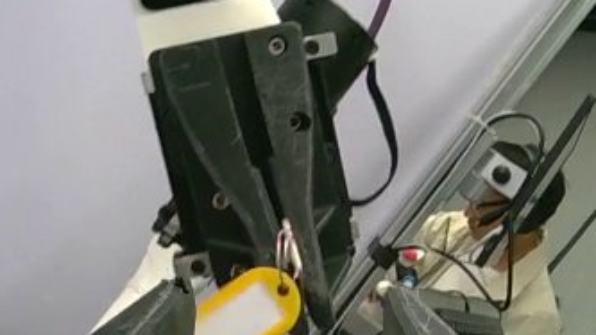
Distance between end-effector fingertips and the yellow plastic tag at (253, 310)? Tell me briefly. Estimated at 6.1 centimetres.
